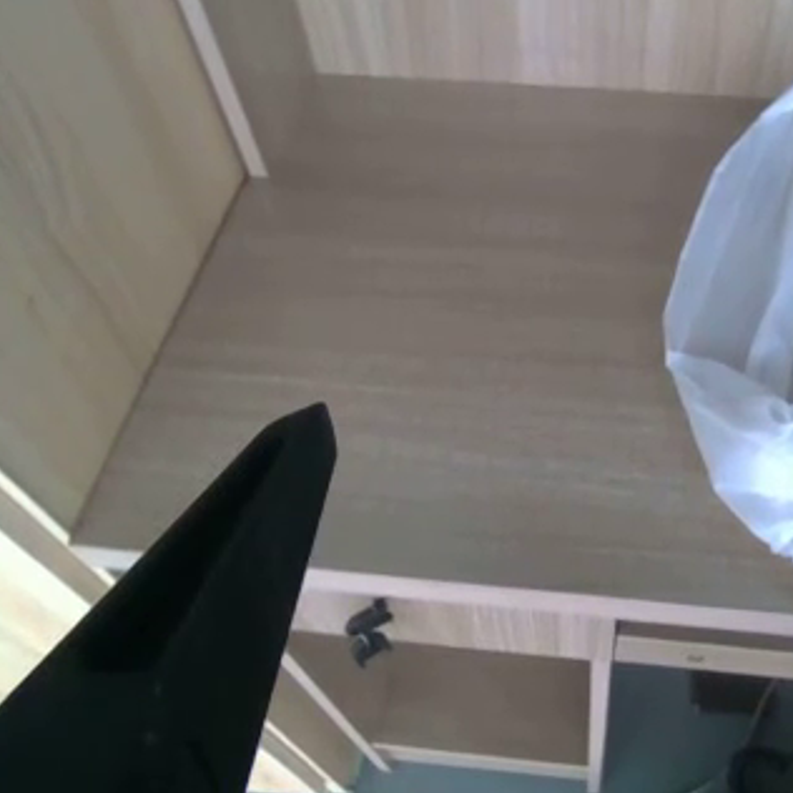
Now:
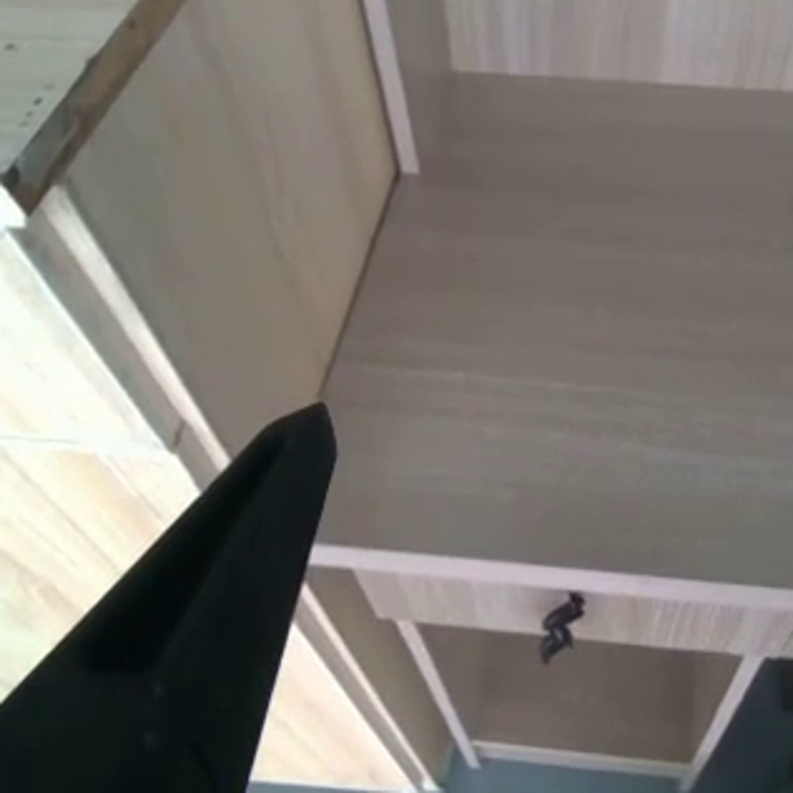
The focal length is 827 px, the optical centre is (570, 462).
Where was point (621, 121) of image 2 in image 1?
[478, 123]
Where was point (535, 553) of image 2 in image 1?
[328, 556]
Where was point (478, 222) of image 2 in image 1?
[319, 225]
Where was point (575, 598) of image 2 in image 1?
[379, 603]
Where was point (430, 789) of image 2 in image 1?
[337, 792]
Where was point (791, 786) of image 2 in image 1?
[710, 788]
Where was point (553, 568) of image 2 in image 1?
[344, 571]
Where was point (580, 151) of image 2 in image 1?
[433, 154]
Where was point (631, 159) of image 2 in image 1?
[482, 161]
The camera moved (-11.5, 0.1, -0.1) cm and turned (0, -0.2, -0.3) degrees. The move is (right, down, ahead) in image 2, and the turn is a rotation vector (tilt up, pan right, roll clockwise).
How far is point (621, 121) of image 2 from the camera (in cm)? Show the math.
Same point in image 1: (478, 123)
Lens distortion: small
Without the rotation = (478, 123) rotated by (0, 0.2, 0.3) degrees = (483, 123)
Disparity in x = 483 - 621 = -138 px
Pixels from centre = 483 - 570 = -87 px
Depth = (focal length · move right - pixels from centre · move ahead) / disparity = (827 · (-11.5) - (-87) · (-0.1)) / (-138) = (-9510.5 - 8.7) / (-138) = -9519.2 / (-138) = 69.0 cm
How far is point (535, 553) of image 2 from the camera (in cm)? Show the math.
Same point in image 1: (328, 556)
Lens distortion: small
Without the rotation = (328, 556) rotated by (0, 0.2, 0.3) degrees = (331, 555)
Disparity in x = 331 - 535 = -204 px
Pixels from centre = 331 - 570 = -239 px
Depth = (focal length · move right - pixels from centre · move ahead) / disparity = (827 · (-11.5) - (-239) · (-0.1)) / (-204) = (-9510.5 - 23.9) / (-204) = -9534.4 / (-204) = 46.7 cm
